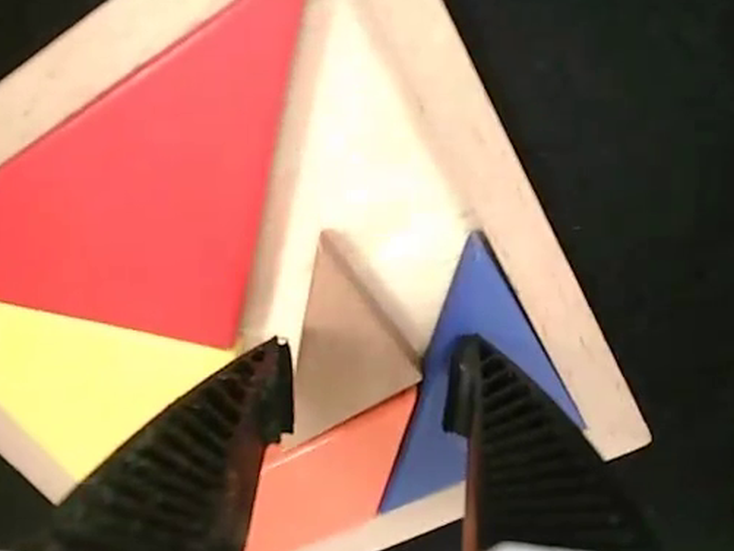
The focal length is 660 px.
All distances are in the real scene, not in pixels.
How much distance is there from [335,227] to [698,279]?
0.071 meters

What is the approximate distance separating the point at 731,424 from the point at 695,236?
1.90 inches

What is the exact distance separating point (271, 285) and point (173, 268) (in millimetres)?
19

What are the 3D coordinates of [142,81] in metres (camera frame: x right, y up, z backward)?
(-0.036, 0.031, -0.106)

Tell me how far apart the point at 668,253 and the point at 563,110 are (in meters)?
0.036

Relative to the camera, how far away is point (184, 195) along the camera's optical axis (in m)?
0.115

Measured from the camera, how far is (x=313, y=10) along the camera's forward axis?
10.6cm

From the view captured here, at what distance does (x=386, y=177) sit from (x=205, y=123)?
3.3cm

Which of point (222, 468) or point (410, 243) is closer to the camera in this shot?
point (222, 468)

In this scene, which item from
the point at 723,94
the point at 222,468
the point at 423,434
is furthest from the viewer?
the point at 423,434

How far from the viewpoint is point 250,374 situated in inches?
4.61

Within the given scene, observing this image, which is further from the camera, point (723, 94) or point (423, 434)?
point (423, 434)

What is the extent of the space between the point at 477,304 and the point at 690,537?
0.088 meters

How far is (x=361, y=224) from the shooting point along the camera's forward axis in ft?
0.407

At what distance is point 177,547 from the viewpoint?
81mm

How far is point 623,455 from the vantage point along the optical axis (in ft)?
0.498

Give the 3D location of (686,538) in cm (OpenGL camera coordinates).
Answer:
(7.7, -6.3, -16.4)

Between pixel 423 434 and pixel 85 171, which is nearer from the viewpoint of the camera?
pixel 85 171

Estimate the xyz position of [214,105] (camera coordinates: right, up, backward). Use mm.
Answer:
(-25, 28, -109)

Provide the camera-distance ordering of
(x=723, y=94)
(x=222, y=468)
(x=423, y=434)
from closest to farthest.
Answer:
(x=222, y=468)
(x=723, y=94)
(x=423, y=434)

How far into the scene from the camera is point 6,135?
0.356 feet

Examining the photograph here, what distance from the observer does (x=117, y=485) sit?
0.090 metres

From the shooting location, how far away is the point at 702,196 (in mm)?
125
